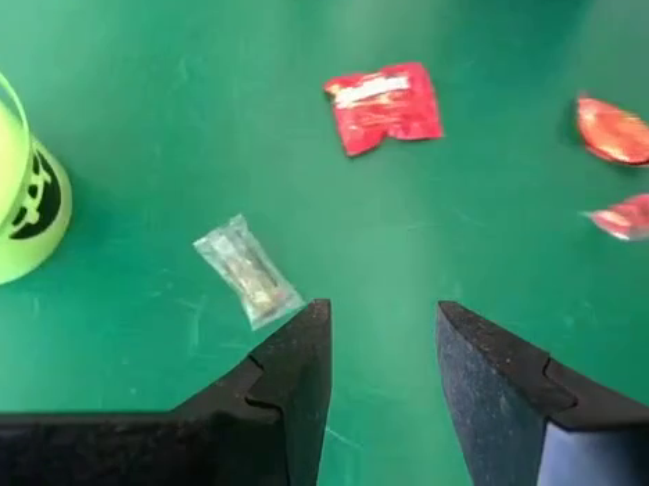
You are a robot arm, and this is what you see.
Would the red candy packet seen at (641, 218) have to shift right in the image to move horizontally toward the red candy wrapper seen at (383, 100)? no
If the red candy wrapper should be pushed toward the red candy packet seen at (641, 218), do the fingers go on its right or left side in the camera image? left
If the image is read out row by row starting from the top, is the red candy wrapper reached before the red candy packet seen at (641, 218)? yes
